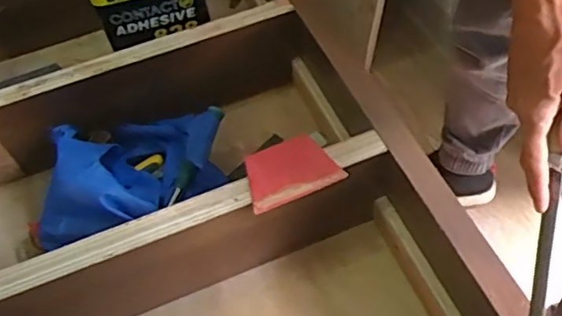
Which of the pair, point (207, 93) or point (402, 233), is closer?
point (402, 233)

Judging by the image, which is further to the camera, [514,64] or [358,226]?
[358,226]

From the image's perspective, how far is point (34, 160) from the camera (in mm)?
877

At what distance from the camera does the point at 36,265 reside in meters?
0.640

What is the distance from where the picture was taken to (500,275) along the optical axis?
1.947 feet

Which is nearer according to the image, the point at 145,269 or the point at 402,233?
the point at 145,269

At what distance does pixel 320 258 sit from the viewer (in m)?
0.789

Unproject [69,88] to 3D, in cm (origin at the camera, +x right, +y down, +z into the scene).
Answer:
(-29.3, -9.7, 81.4)

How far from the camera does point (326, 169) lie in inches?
27.04

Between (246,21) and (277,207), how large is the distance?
0.324m

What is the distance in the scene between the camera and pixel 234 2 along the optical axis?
1.147 m

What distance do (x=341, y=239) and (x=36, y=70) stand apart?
2.160 feet

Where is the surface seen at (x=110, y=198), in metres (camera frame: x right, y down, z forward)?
(-0.222, 0.053, 0.766)

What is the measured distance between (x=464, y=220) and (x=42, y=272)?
464mm

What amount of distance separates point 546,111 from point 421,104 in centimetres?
90.7

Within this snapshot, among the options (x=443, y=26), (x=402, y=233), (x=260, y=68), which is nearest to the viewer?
(x=402, y=233)

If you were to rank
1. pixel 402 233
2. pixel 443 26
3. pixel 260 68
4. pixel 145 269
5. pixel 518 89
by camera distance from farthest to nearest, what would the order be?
pixel 443 26 → pixel 260 68 → pixel 402 233 → pixel 145 269 → pixel 518 89

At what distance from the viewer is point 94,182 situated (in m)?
0.773

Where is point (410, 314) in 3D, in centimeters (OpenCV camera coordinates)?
(16.3, 19.8, 73.1)

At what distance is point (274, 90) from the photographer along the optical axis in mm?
969

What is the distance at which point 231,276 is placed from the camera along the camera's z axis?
774mm

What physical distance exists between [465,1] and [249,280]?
44.4 centimetres

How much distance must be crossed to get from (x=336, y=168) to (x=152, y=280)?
0.258 m
